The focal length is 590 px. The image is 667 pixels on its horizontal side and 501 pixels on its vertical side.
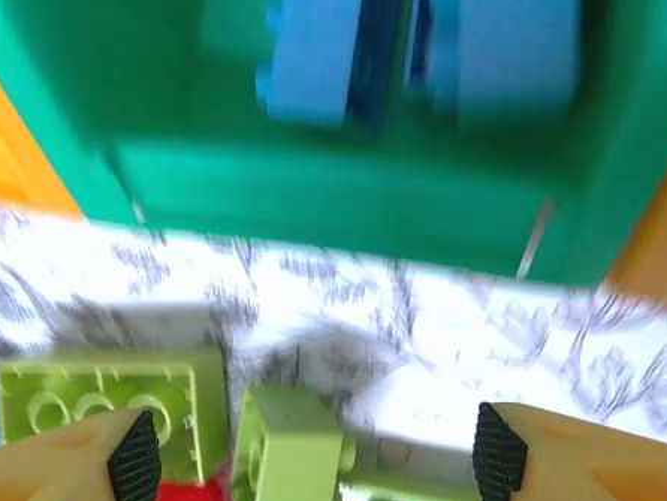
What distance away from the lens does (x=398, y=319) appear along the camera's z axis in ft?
0.54

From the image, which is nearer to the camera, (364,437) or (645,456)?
(645,456)

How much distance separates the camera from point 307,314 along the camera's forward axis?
0.17 m

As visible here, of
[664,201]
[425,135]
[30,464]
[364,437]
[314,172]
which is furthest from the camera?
[364,437]

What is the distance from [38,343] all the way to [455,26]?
0.539 feet

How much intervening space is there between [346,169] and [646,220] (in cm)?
5.5

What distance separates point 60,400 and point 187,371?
0.139 ft

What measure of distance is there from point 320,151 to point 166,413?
0.09 meters

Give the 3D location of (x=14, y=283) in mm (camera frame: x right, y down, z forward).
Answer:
(-107, 11, 191)

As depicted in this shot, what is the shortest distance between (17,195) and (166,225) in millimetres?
46

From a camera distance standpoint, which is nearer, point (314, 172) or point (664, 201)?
point (664, 201)

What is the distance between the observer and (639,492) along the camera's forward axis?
0.07m

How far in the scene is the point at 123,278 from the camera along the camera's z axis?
0.597 feet

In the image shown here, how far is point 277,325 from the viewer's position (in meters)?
0.17

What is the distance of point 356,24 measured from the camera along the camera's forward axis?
124mm

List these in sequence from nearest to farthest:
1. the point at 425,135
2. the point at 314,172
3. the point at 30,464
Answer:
1. the point at 30,464
2. the point at 314,172
3. the point at 425,135

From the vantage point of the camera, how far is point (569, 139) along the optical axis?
0.11m

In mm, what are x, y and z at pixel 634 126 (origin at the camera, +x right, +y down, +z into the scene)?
(45, -19, 87)

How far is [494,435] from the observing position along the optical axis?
88 millimetres

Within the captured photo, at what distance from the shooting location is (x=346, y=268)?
0.17 m

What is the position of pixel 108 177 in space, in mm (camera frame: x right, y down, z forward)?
(-50, -16, 127)

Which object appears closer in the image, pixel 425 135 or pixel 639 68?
pixel 639 68
